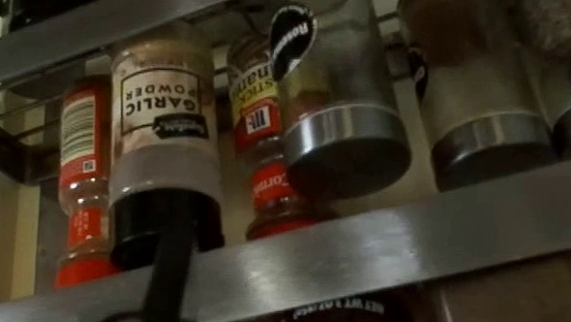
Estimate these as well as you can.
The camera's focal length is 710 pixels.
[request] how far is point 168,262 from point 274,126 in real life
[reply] Best guess: 154 millimetres.
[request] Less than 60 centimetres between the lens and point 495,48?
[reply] Yes
